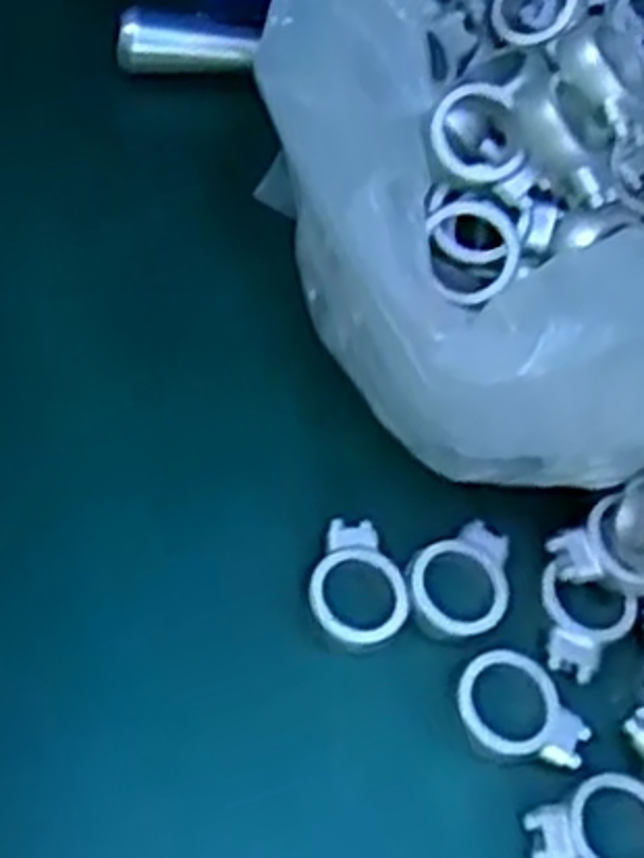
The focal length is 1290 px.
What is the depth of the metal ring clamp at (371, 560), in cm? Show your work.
Opposite edges: (358, 521), (358, 648)
Actual span ≈ 3.3 cm
Span in the image = 648 − 521 = 127 px
Depth = focal length × actual span ÷ span in the image = 1290 × 3.3 ÷ 127 = 33.5 cm
